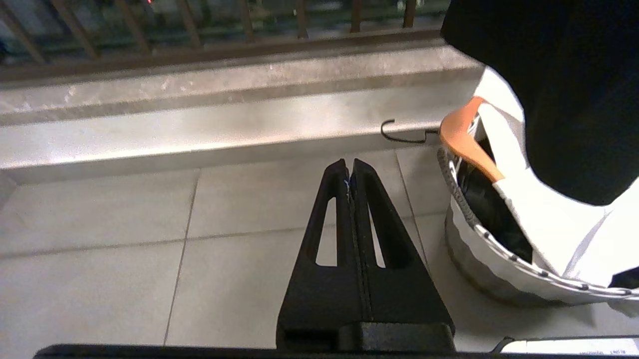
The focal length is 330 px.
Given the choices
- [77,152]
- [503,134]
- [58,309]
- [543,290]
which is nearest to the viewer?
[543,290]

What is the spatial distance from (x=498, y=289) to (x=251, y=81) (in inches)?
26.09

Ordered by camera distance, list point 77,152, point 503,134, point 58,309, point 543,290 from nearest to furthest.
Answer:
point 543,290, point 503,134, point 58,309, point 77,152

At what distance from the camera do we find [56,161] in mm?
899

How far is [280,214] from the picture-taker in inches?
33.45

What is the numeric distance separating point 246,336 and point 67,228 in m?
0.585

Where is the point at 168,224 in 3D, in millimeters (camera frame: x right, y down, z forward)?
(-404, 114, 849)

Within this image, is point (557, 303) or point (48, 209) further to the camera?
point (48, 209)

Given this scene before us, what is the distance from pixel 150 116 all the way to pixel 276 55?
0.350 meters

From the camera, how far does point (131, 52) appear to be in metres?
0.767

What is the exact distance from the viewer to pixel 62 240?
839 mm

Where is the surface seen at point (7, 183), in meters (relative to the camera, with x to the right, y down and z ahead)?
(-0.914, 0.010, 0.933)

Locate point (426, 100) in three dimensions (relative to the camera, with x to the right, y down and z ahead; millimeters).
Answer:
(266, -207, 849)

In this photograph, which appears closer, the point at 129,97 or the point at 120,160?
the point at 129,97

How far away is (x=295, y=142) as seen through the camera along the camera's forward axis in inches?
35.65

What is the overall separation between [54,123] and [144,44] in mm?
315

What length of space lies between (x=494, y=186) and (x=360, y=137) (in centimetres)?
46.1

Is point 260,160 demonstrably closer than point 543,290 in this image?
No

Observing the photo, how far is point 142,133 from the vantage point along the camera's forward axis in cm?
85.2

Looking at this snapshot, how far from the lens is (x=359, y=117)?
0.874 m

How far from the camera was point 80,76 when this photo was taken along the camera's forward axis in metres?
0.776

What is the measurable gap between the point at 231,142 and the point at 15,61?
540 mm

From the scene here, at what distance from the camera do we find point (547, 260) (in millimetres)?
435
